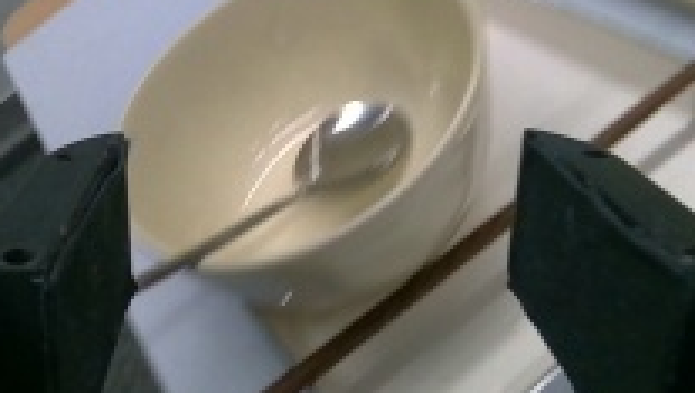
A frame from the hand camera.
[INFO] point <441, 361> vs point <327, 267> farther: point <441, 361>
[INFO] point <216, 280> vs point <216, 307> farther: point <216, 307>
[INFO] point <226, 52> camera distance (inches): 10
